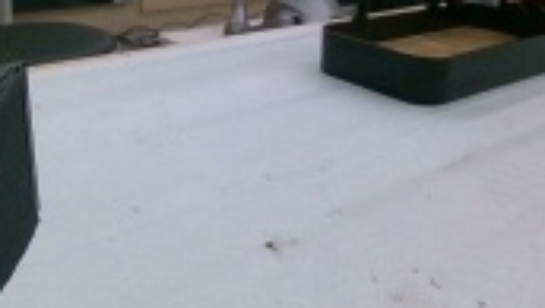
(1) Check whether the distance from the camera to point 160,306 exceeds 120 mm.
Solution: Yes.
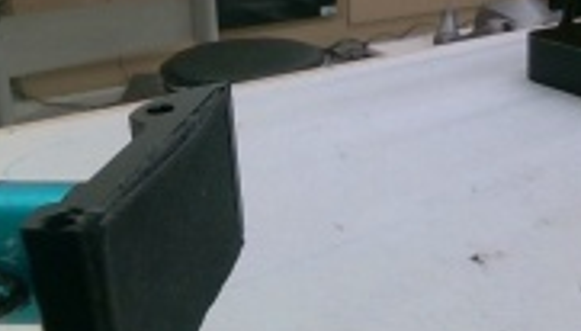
(2) Check whether the distance from the camera to point 511,178 exceeds 150 mm.
Solution: Yes.
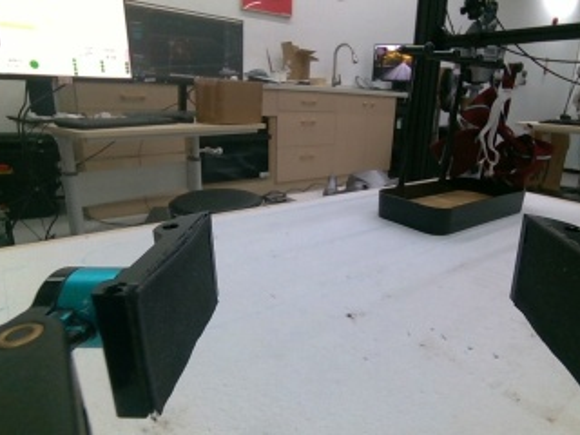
(3) Check whether the distance from the camera to point 2,24 exceeds 2300 mm.
Solution: No.
